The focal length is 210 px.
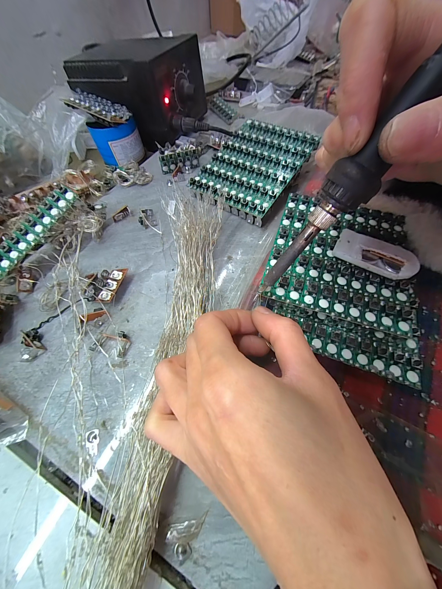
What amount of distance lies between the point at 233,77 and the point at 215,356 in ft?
1.597

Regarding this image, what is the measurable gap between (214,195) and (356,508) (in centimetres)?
23.4

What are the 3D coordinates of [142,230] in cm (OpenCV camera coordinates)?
(-8.1, -6.5, 21.8)

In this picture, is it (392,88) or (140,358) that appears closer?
(392,88)

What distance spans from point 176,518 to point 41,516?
0.071 meters

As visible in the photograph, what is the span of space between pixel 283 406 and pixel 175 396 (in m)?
0.057

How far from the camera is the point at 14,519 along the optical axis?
0.111 metres

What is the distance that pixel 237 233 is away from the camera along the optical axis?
0.698 feet

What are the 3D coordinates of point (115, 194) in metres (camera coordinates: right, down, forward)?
(-0.122, -0.116, 0.246)

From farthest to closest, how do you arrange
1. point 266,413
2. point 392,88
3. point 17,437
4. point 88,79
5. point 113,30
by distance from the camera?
point 113,30 → point 88,79 → point 17,437 → point 392,88 → point 266,413

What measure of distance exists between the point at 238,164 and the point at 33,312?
240mm

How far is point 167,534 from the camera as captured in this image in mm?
111

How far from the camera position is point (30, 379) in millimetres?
149

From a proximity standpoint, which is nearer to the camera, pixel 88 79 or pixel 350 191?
pixel 350 191

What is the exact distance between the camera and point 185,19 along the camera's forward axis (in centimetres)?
52.4

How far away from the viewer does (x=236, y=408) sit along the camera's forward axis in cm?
7.3

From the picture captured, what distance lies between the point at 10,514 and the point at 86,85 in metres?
0.402

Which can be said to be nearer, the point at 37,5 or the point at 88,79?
the point at 88,79

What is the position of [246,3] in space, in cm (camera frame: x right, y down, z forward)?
(4.7, -54.1, 39.5)

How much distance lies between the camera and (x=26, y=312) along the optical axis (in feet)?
0.570

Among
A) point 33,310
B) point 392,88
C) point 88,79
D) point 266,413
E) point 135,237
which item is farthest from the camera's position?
point 88,79

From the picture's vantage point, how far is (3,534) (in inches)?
4.26

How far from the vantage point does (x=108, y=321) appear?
0.558 feet
